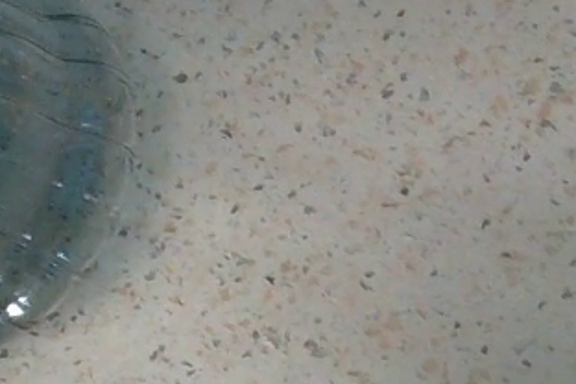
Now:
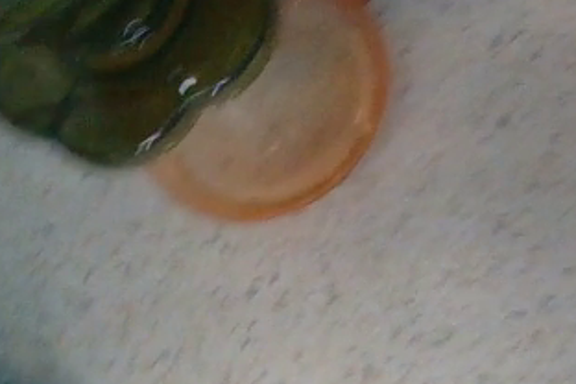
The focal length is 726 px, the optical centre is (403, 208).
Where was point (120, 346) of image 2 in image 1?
[219, 20]
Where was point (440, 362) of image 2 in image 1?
out of view
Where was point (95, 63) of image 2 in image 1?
out of view
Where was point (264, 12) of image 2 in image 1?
out of view
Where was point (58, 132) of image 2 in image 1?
out of view
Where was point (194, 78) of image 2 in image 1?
out of view
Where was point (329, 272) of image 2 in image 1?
out of view
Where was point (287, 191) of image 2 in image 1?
out of view
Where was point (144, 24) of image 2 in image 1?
out of view
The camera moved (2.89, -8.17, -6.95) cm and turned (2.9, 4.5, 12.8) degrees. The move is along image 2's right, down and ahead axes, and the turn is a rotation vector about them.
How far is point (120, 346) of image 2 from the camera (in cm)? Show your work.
In image 1: (219, 20)
Lens distortion: small
Corrected for the turn = (219, 20) rotated by (-2.9, -4.5, -12.8) degrees = (126, 106)
Disparity in y = 106 - 346 = -240 px
Pixels from centre = 106 - 208 = -102 px
Depth = (focal length · move down - pixels from centre · move ahead) / disparity = (726 · (-8.17) - (-102) · (-6.95)) / (-240) = (-5931.42 - 708.9) / (-240) = -6640.32 / (-240) = 27.7 cm
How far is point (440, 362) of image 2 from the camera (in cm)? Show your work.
In image 1: out of view, so can't triangulate
Estimated depth ≈ 24.4 cm
